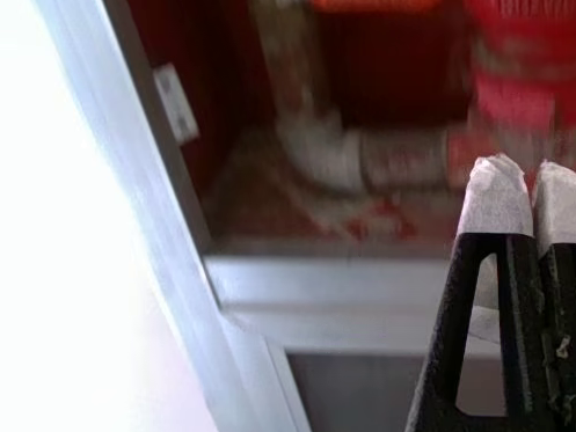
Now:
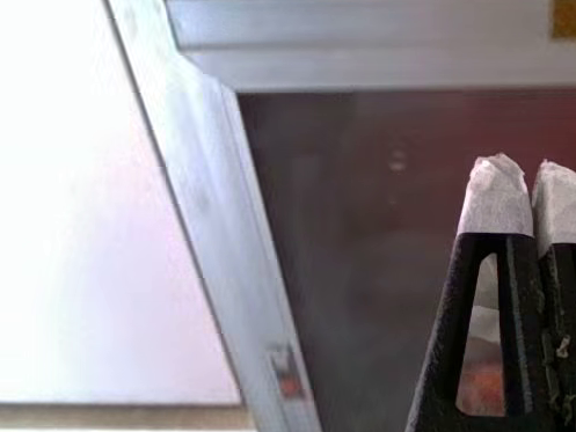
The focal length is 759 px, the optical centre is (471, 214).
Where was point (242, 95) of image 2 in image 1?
[292, 353]
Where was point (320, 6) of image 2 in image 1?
[382, 273]
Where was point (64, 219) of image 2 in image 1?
[119, 373]
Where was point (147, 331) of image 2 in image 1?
out of view
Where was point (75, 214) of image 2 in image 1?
[131, 369]
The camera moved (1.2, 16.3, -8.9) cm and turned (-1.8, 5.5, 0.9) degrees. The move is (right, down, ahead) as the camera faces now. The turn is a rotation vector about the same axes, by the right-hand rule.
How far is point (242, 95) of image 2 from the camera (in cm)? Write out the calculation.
In image 1: (292, 353)
Lens distortion: small
Corrected for the turn = (292, 353) rotated by (1.8, -5.5, -0.9) degrees = (216, 335)
Disparity in y = 335 - 95 = 240 px
Pixels from centre = 335 - 214 = 121 px
Depth = (focal length · move down - pixels from centre · move ahead) / disparity = (759 · 16.3 - 121 · (-8.9)) / 240 = (12371.7 - (-1076.9)) / 240 = 13448.6 / 240 = 56.0 cm
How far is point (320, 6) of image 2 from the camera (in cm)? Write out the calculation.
In image 1: (382, 273)
Lens distortion: small
Corrected for the turn = (382, 273) rotated by (1.8, -5.5, -0.9) degrees = (308, 252)
Disparity in y = 252 - 6 = 246 px
Pixels from centre = 252 - 214 = 38 px
Depth = (focal length · move down - pixels from centre · move ahead) / disparity = (759 · 16.3 - 38 · (-8.9)) / 246 = (12371.7 - (-338.2)) / 246 = 12709.9 / 246 = 51.7 cm
